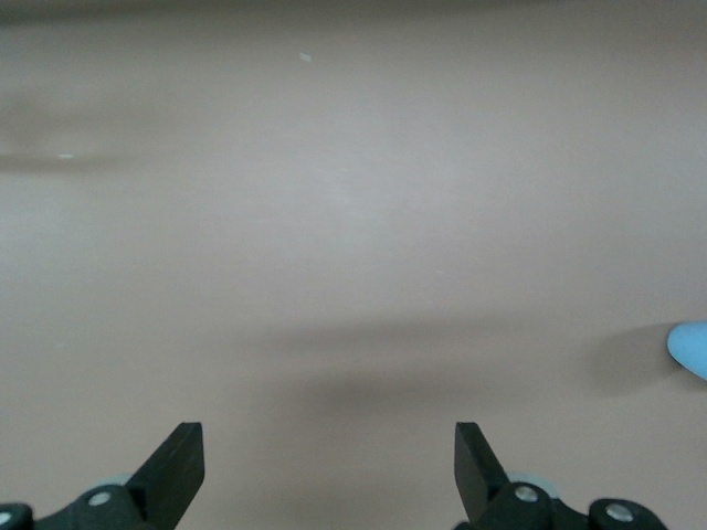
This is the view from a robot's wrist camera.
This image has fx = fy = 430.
depth to point (109,500) (inches): 4.0
depth at the cup at pixel (690,349) (inches): 19.2
point (75,391) camera distance (inches): 22.2
camera range to point (481,198) (inches): 20.9
viewer distance to point (159,420) (inches): 22.2
line length point (166,378) to the cup at pixel (690,349) (inches): 25.2
range to point (166,378) (inches): 22.0
